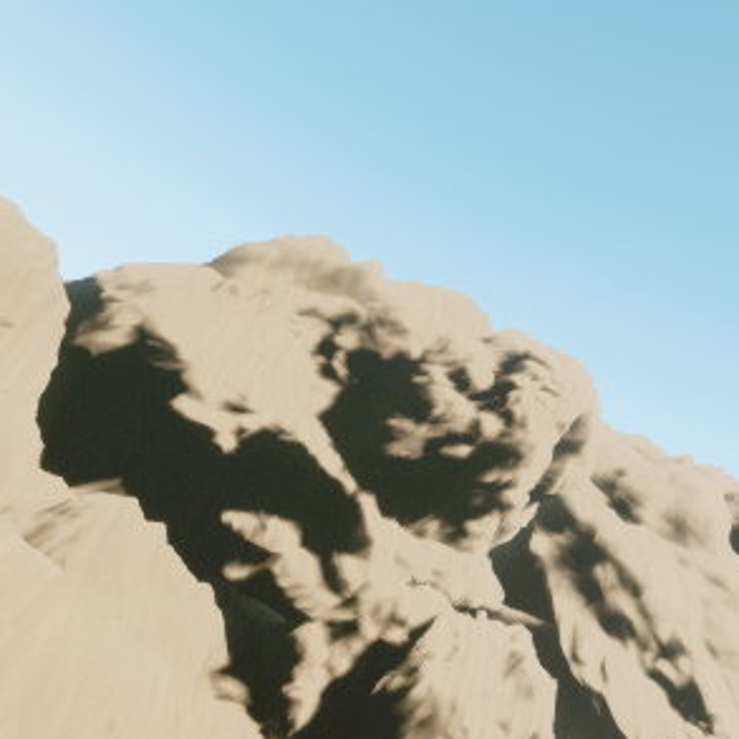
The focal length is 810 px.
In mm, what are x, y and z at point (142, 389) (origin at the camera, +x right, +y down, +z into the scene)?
(-15520, 1037, 58194)

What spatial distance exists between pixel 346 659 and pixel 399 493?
11.5 m

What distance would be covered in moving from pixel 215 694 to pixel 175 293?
26804 millimetres

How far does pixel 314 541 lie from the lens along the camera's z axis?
56218mm

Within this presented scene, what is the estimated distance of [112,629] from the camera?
38519 millimetres

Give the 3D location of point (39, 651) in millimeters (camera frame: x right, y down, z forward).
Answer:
(-11012, 9270, 29987)

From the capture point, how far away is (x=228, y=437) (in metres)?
57.7

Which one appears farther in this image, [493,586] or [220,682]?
[493,586]

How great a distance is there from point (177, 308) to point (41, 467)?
13623 mm

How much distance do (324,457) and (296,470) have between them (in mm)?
2236

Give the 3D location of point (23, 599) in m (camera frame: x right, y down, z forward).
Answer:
(-11.94, 7.76, 30.82)

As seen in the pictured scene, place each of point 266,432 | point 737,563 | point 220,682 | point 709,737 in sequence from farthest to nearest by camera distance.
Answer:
point 737,563 > point 709,737 > point 266,432 > point 220,682

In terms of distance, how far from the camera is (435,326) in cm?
6819

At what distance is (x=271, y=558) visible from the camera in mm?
54401

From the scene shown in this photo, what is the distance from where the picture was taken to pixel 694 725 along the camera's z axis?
63.9 meters

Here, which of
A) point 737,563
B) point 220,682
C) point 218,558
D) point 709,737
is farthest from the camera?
point 737,563

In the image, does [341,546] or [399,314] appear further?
[399,314]

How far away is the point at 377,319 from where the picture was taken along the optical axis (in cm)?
6710

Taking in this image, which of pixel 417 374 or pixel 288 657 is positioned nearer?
pixel 288 657

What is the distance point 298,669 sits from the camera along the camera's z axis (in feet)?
166

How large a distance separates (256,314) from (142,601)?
2686 cm

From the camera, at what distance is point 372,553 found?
55058 millimetres

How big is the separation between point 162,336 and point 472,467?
23646 millimetres
